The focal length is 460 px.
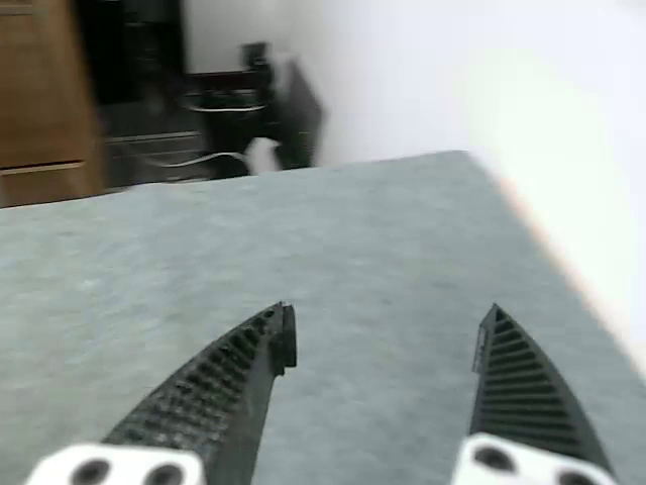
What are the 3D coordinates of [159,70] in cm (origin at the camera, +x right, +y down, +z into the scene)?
(-48.1, -50.7, 140.9)

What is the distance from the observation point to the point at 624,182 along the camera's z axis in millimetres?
401

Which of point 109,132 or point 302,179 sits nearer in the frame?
point 302,179

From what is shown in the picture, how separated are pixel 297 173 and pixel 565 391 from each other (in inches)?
16.92

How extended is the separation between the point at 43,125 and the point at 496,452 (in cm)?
104.8

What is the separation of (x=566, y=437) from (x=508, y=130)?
1.603 ft

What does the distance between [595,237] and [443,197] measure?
0.15 meters

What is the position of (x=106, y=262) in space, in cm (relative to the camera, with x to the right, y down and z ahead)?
(-19.2, 2.4, 41.9)

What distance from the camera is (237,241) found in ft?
1.46

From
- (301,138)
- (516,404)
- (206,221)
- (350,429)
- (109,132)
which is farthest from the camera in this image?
(109,132)

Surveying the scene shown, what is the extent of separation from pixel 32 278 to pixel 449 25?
539mm

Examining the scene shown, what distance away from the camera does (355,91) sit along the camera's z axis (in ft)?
2.79

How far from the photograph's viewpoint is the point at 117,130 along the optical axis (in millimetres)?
1407

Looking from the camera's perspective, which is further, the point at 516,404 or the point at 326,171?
the point at 326,171

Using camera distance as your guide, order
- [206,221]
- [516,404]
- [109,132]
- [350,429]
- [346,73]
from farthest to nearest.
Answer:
[109,132], [346,73], [206,221], [350,429], [516,404]

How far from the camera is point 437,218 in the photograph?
0.49 metres

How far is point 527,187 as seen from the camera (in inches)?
19.85

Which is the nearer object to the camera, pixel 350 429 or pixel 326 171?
pixel 350 429

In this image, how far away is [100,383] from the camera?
35.9 cm

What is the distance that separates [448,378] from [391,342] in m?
0.06

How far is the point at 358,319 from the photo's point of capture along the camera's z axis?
0.41m

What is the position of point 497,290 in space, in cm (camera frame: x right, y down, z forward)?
(17.6, 5.3, 45.0)

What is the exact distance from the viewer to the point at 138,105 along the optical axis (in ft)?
4.82
